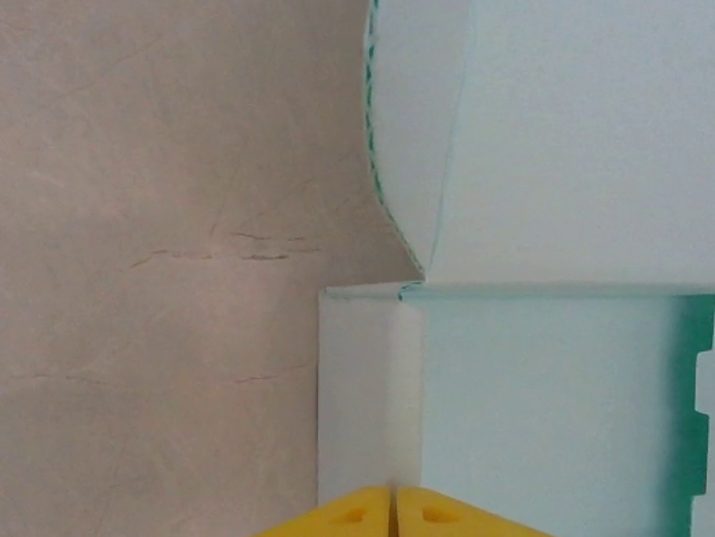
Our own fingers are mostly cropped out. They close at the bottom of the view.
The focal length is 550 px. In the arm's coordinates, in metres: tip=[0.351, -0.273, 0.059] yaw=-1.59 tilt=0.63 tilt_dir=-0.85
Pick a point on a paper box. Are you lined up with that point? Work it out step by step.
Paper box: pixel (549, 433)
Going straight down, the gripper lands at: (329, 466)
Gap right in the picture ≈ 0.064 m
Gap up in the picture ≈ -0.002 m
Picture right, in the arm's axes = (cos(yaw), sin(yaw)) = (cos(-1.59), sin(-1.59)) = (-0.019, -1.000)
Picture up, in the arm's axes = (-sin(yaw), cos(yaw)) = (1.000, -0.019)
Move = gap right × picture right + gap up × picture up = 0.064 × (-0.019, -1.000) + (-0.002) × (1.000, -0.019) = (-0.003, -0.064) m
New position = tip + move = (0.351, -0.273) + (-0.003, -0.064) = (0.348, -0.337) m
Length of the move = √((-0.003)² + (-0.064)²) = 0.064 m
Lined up (within 0.02 m)? 0.064 ≥ 0.02, so no
